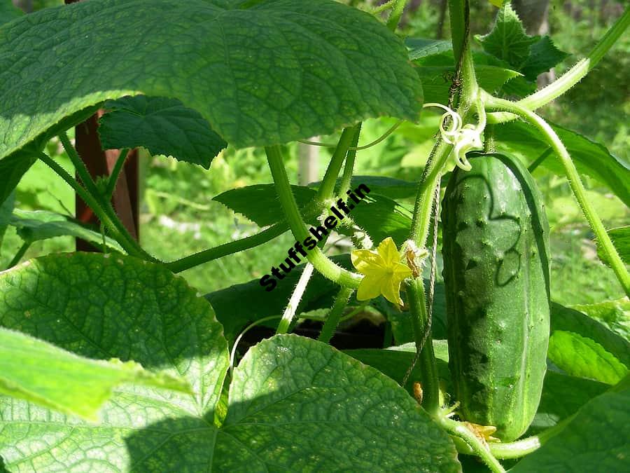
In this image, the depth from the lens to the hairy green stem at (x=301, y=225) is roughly 597 millimeters.
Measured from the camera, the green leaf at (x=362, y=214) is 766 millimeters away.
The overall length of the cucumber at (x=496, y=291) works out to 144 millimeters.
